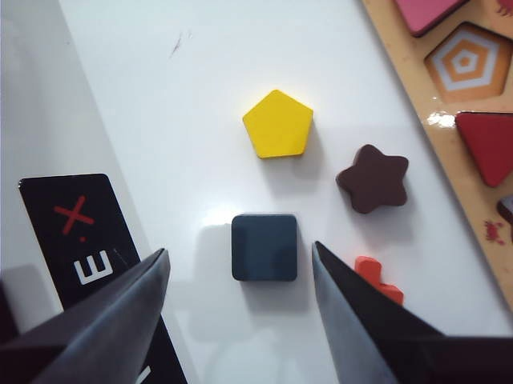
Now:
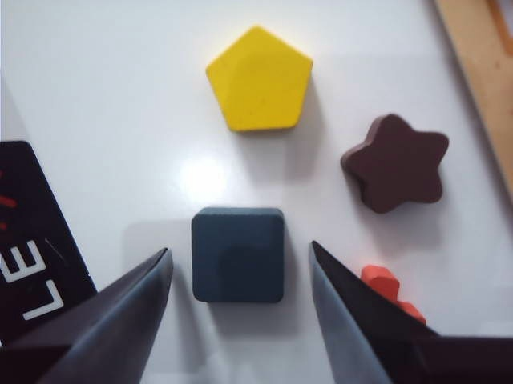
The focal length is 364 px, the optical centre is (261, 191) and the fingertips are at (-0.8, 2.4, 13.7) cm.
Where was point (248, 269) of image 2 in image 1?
[271, 254]
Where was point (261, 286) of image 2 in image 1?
[281, 266]
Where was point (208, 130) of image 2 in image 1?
[244, 159]
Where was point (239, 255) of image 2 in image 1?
[265, 244]
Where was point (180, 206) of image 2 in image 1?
[225, 215]
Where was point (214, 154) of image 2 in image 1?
[248, 176]
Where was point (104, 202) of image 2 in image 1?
[170, 213]
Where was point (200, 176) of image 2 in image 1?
[238, 192]
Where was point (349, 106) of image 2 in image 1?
[340, 141]
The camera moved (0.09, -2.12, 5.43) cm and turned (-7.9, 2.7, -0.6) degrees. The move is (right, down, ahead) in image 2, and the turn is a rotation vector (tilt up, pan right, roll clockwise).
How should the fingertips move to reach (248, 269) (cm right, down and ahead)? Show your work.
Match in image 1: (271, 254)
Lens distortion: small
Corrected for the turn = (271, 254) rotated by (7.9, -2.7, 0.6) degrees = (253, 203)
Parallax in y = 203 - 269 = -66 px
Pixels from centre = 203 - 191 = 12 px
Depth = (focal length · move down - pixels from centre · move ahead) / parallax = (364 · (-2.12) - 12 · 5.43) / (-66) = (-771.68 - 65.16) / (-66) = -836.84 / (-66) = 12.7 cm
Right of the camera = (x - centre x) · depth / focal length = (248 - 261) · 12.7 / 364 = -0.5 cm
Down from the camera = (y - centre y) · depth / focal length = (269 - 191) · 12.7 / 364 = 2.7 cm
Offset = (right, down, depth) - fingertips = (-0.5, 2.7, 12.7) - (-0.8, 2.4, 13.7) = (0.3, 0.3, -1.0) cm
Between the fingers? yes
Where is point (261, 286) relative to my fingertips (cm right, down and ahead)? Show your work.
Match in image 1: (281, 266)
Lens distortion: small
Corrected for the turn = (281, 266) rotated by (7.9, -2.7, 0.6) degrees = (263, 215)
Parallax in y = 215 - 286 = -71 px
Pixels from centre = 215 - 191 = 24 px
Depth = (focal length · move down - pixels from centre · move ahead) / parallax = (364 · (-2.12) - 24 · 5.43) / (-71) = (-771.68 - 130.32) / (-71) = -902 / (-71) = 12.7 cm
Right of the camera = (x - centre x) · depth / focal length = (261 - 261) · 12.7 / 364 = 0.0 cm
Down from the camera = (y - centre y) · depth / focal length = (286 - 191) · 12.7 / 364 = 3.3 cm
Offset = (right, down, depth) - fingertips = (0.0, 3.3, 12.7) - (-0.8, 2.4, 13.7) = (0.8, 0.9, -1.0) cm
Between the fingers? yes
